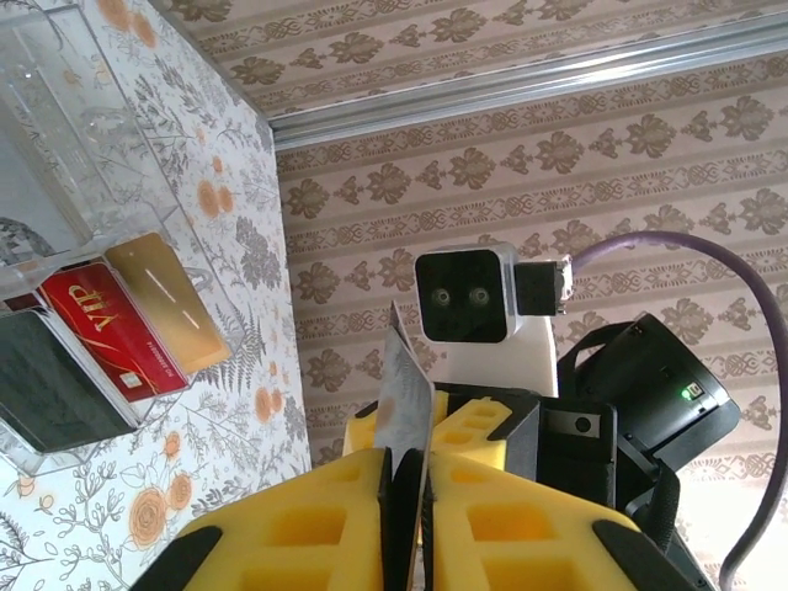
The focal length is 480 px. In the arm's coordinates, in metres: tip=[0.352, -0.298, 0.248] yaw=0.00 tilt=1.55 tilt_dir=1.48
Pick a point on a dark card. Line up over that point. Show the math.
Dark card: at (49, 382)
Where the gripper would land: left of the image
Error right in the image ≈ 0.040 m
Error up in the image ≈ 0.116 m
Image right, in the arm's axes = (cos(yaw), sin(yaw)) = (cos(0.00), sin(0.00)) = (1.000, 0.000)
Image up, in the arm's axes = (-sin(yaw), cos(yaw)) = (0.000, 1.000)
Move = error right × image right + error up × image up = 0.040 × (1.000, 0.000) + 0.116 × (0.000, 1.000) = (0.040, 0.116) m
New position = tip + move = (0.352, -0.298) + (0.040, 0.116) = (0.392, -0.182) m
Distance to move = √(0.040² + 0.116²) = 0.123 m
Already lined up (within 0.02 m)? 0.123 ≥ 0.02, so no
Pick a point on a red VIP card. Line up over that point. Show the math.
Red VIP card: at (108, 330)
Where the gripper would land: left of the image
Error right in the image ≈ 0.033 m
Error up in the image ≈ 0.145 m
Image right, in the arm's axes = (cos(yaw), sin(yaw)) = (cos(0.00), sin(0.00)) = (1.000, 0.000)
Image up, in the arm's axes = (-sin(yaw), cos(yaw)) = (0.000, 1.000)
Move = error right × image right + error up × image up = 0.033 × (1.000, 0.000) + 0.145 × (0.000, 1.000) = (0.033, 0.145) m
New position = tip + move = (0.352, -0.298) + (0.033, 0.145) = (0.385, -0.153) m
Distance to move = √(0.033² + 0.145²) = 0.149 m
Already lined up (within 0.02 m)? 0.149 ≥ 0.02, so no
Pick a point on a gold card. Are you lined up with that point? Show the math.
Gold card: at (166, 302)
Where the gripper would land: left of the image
Error right in the image ≈ 0.033 m
Error up in the image ≈ 0.164 m
Image right, in the arm's axes = (cos(yaw), sin(yaw)) = (cos(0.00), sin(0.00)) = (1.000, 0.000)
Image up, in the arm's axes = (-sin(yaw), cos(yaw)) = (0.000, 1.000)
Move = error right × image right + error up × image up = 0.033 × (1.000, 0.000) + 0.164 × (0.000, 1.000) = (0.033, 0.164) m
New position = tip + move = (0.352, -0.298) + (0.033, 0.164) = (0.385, -0.134) m
Distance to move = √(0.033² + 0.164²) = 0.167 m
Lined up (within 0.02 m)? 0.167 ≥ 0.02, so no
